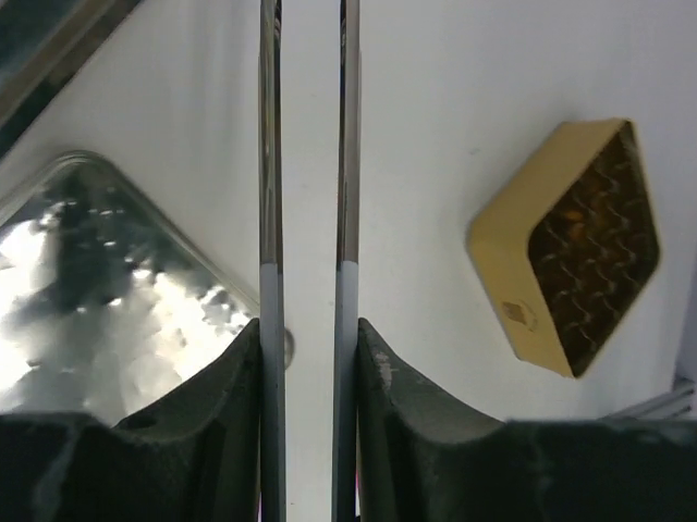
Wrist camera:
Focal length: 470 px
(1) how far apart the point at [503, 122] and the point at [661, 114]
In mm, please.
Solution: about 293mm
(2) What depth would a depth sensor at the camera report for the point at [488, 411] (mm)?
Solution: about 475mm
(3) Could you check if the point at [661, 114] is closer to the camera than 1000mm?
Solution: yes
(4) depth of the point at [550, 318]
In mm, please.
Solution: about 401mm
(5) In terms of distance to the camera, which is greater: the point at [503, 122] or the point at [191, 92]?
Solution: the point at [503, 122]
